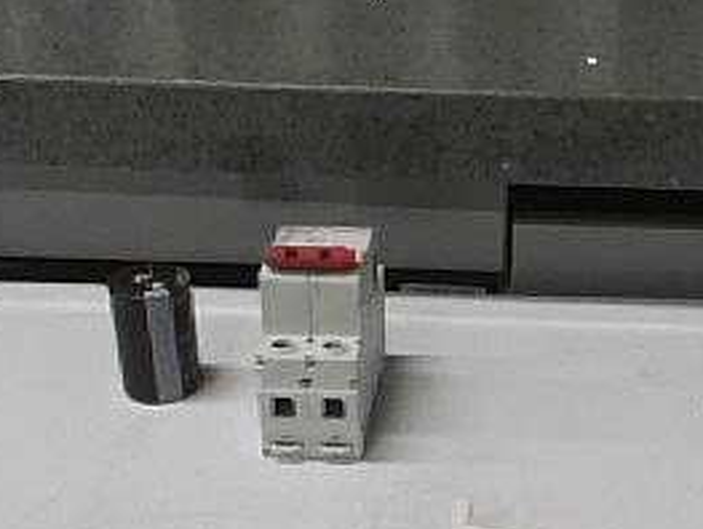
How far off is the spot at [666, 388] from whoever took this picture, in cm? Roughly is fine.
50 centimeters

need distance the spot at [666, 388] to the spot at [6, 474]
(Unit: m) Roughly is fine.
0.24 meters

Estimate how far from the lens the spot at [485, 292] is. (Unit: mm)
582 millimeters

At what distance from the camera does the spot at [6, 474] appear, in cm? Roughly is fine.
47 centimeters

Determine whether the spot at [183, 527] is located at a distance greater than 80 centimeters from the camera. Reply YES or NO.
NO

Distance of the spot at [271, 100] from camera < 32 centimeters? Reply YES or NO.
NO

